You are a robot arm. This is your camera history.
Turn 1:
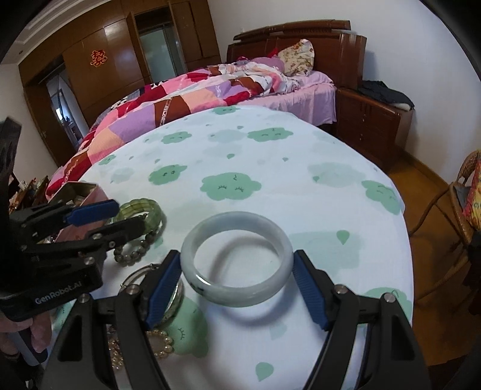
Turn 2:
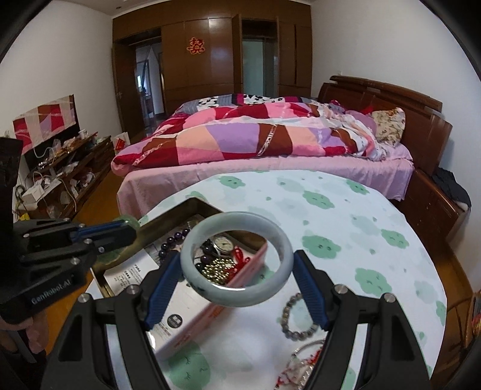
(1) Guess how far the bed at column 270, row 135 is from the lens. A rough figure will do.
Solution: 84cm
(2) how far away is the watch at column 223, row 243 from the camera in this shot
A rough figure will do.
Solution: 26cm
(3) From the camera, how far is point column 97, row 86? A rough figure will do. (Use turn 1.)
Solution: 185cm
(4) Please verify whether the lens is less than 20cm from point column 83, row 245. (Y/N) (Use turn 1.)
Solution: Y
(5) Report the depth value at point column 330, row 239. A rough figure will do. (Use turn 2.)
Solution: 27cm
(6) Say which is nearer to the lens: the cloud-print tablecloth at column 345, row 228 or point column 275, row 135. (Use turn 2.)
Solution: the cloud-print tablecloth at column 345, row 228
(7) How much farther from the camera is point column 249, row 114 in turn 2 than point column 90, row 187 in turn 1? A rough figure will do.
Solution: 79cm
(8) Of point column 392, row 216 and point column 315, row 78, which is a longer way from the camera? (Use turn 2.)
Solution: point column 315, row 78
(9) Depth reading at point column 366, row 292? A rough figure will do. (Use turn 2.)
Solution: 18cm
